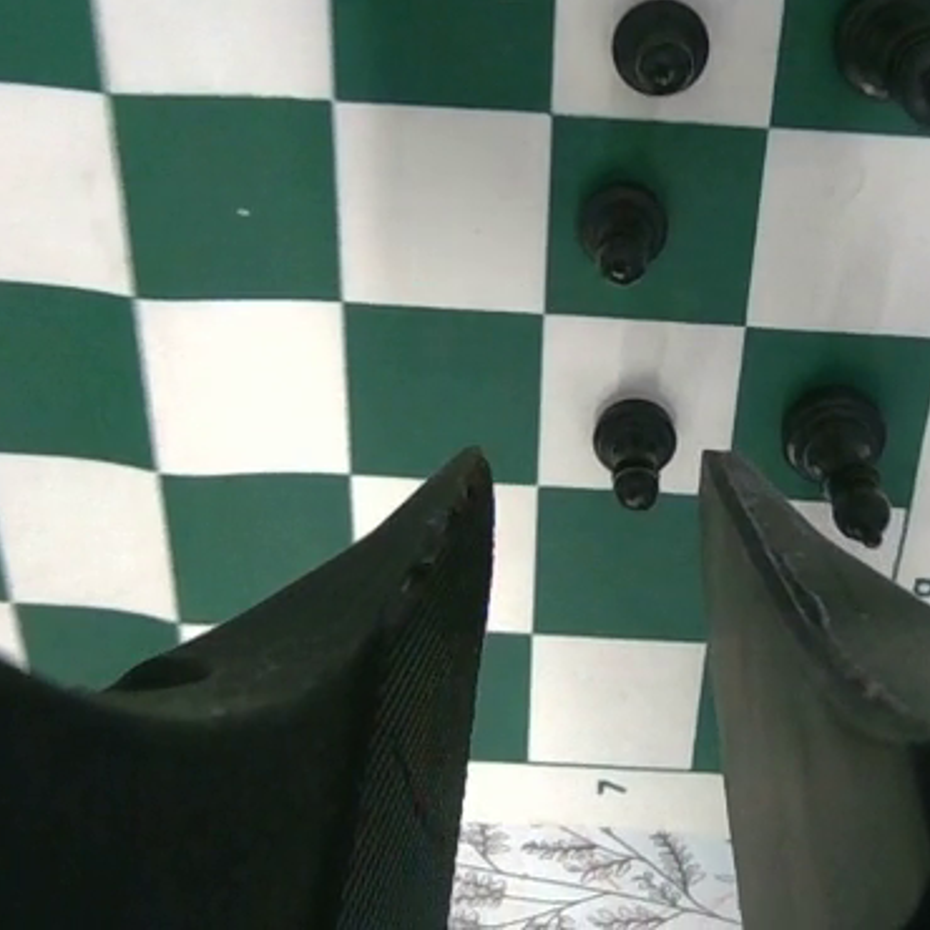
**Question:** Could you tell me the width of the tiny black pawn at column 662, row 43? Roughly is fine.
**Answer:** 15 mm

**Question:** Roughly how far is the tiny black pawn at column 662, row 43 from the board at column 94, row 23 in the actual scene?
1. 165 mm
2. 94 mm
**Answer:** 2

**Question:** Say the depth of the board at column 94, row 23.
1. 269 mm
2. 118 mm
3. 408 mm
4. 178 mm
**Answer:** 4

